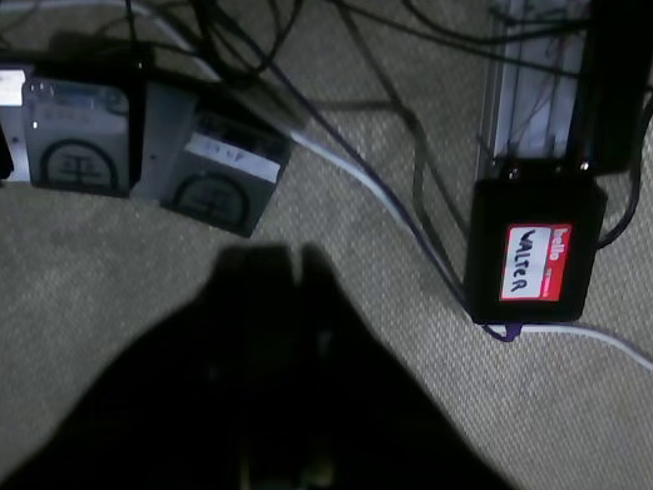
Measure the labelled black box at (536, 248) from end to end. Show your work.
Real size ≈ 10.5 cm
Edge pixels: (468, 248), (595, 248)
Size in pixels = 595 - 468 = 127 px
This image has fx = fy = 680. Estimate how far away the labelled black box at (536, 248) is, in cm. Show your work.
Depth = focal length * real size / size in pixels = 680 * 10.5 / 127 = 56.2 cm
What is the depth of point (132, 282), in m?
0.688
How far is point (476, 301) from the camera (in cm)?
62.4
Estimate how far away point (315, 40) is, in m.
0.567
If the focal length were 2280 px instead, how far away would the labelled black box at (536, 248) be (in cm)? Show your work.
Depth = focal length * real size / size in pixels = 2280 * 10.5 / 127 = 188.5 cm
